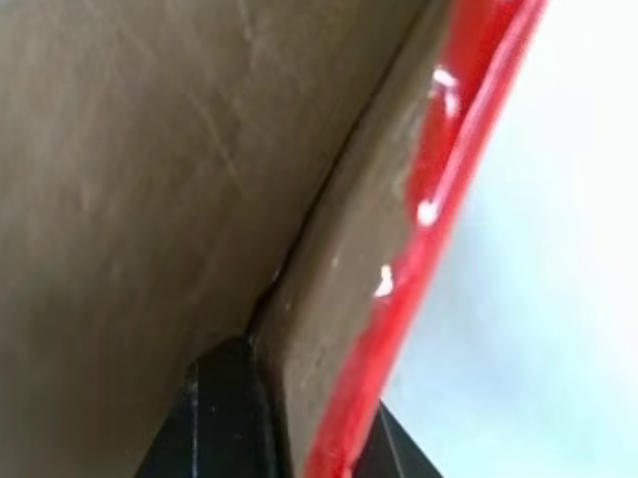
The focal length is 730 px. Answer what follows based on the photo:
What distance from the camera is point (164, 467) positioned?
0.066m

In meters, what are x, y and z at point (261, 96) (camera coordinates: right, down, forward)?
(-0.007, -0.016, 0.081)

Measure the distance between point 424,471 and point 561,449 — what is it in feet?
0.255

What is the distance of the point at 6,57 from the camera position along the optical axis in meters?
0.065

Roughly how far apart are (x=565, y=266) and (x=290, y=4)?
0.085 metres

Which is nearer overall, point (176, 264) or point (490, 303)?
point (176, 264)

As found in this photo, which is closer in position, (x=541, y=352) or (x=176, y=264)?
(x=176, y=264)

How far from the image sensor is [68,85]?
0.232 feet

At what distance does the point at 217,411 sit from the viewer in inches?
2.76

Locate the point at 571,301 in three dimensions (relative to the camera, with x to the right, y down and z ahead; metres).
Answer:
(0.047, 0.012, 0.141)

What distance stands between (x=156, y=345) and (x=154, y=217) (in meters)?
0.016

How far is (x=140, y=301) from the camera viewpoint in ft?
0.276

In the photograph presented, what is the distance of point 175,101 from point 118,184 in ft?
0.035

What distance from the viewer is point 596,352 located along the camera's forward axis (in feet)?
0.454

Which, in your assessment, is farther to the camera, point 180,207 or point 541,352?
point 541,352

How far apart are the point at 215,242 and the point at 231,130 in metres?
0.014

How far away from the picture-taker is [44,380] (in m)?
0.082

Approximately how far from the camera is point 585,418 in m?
0.137

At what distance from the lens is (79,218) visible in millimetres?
77

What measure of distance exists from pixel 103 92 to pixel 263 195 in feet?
0.074

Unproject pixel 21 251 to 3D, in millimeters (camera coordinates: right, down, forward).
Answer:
(-32, 1, 75)
